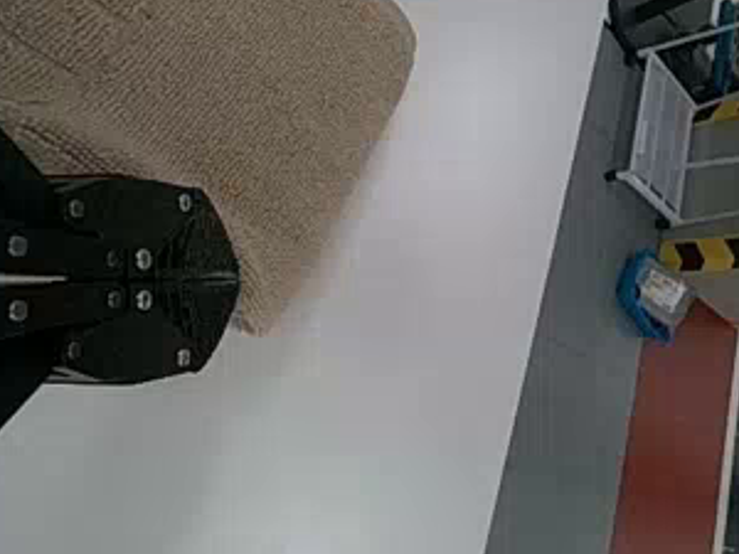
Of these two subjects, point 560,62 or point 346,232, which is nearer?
point 346,232

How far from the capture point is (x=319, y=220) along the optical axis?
26.2 cm

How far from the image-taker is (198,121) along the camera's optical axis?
0.755 ft

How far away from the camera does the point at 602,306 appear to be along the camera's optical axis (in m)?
1.803

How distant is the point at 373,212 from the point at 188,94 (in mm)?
116

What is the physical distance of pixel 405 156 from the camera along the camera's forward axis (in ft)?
1.045

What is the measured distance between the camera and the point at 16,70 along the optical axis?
19.8 centimetres

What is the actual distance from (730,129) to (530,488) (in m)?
1.600

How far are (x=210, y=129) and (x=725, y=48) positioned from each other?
8.383 ft

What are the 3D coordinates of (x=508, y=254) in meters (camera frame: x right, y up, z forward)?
(0.097, 0.015, 0.366)

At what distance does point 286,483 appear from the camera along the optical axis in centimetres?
26.9

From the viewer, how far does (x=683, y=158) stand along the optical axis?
203.9 centimetres

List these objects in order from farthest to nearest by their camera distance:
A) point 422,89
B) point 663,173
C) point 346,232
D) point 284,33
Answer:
point 663,173 > point 422,89 > point 346,232 > point 284,33

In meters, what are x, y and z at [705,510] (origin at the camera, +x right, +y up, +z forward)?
(1.466, -1.023, 2.195)

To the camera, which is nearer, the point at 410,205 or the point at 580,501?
the point at 410,205

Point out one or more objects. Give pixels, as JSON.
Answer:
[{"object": "towel", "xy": [220, 119]}]

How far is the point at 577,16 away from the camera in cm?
42.6

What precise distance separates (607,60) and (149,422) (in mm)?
2125
